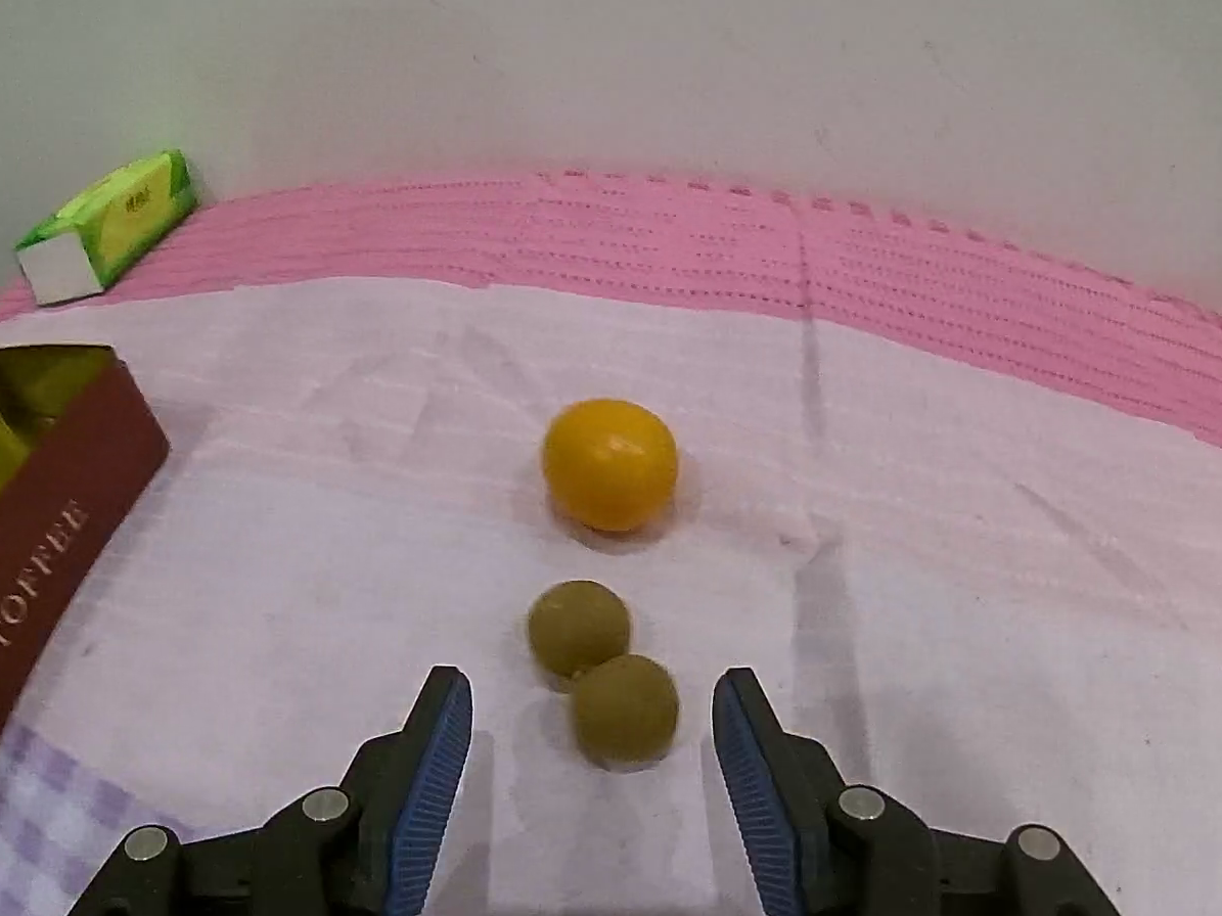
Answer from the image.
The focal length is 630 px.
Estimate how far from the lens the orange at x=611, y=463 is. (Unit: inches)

Roughly 6.4 inches from the viewpoint.

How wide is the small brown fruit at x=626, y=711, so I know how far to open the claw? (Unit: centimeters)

About 2.4 centimeters.

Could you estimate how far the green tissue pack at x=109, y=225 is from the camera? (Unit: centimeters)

Roughly 31.2 centimeters.

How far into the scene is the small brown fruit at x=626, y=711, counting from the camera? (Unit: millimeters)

Looks like 129 millimeters.

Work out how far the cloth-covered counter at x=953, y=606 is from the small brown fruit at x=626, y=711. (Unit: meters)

I'd say 0.106 meters.

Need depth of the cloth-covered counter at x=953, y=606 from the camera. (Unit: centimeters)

Roughly 16.3 centimeters.

